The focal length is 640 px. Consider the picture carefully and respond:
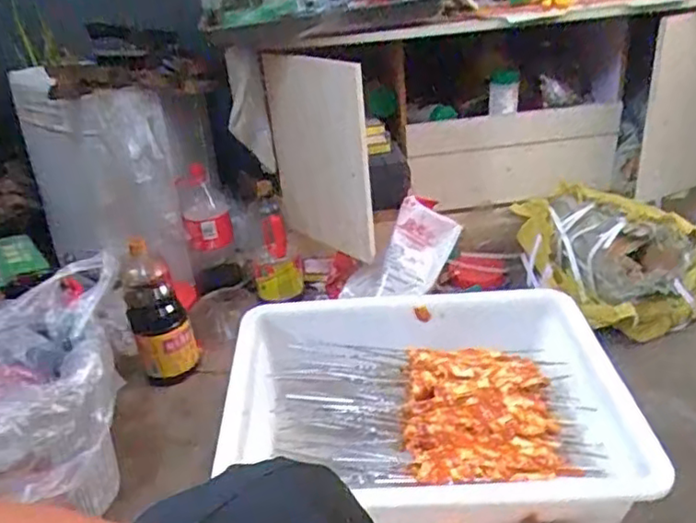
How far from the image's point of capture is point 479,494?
0.486 m

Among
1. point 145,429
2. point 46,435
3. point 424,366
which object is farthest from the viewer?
point 145,429

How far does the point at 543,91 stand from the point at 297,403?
1.005 m

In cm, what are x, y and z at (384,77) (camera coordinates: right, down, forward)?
(7.4, -37.7, 131.6)

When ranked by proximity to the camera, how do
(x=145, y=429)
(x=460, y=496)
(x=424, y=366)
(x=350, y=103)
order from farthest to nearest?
1. (x=350, y=103)
2. (x=145, y=429)
3. (x=424, y=366)
4. (x=460, y=496)

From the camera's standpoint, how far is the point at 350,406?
26.34 inches

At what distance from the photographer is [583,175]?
1.443 m

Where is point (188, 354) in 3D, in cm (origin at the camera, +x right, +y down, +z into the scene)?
(-29.4, 17.2, 115.8)

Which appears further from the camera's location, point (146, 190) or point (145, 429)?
point (146, 190)

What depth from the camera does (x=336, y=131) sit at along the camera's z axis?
50.76 inches

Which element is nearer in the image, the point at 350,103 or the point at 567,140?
the point at 350,103

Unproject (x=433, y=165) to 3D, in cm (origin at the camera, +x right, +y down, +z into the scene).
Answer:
(18.6, -21.0, 140.3)

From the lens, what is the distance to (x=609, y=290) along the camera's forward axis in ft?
3.744

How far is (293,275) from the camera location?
1388 mm

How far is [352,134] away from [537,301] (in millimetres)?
636

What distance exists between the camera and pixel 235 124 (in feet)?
4.005

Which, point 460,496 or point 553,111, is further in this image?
point 553,111

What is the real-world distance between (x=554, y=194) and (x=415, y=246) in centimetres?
40.8

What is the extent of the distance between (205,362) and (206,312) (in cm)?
19.1

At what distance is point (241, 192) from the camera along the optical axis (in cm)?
134.3

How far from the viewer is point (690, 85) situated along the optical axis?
1.359m

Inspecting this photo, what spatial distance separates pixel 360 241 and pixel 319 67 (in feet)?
1.208

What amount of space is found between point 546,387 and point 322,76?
0.762 metres
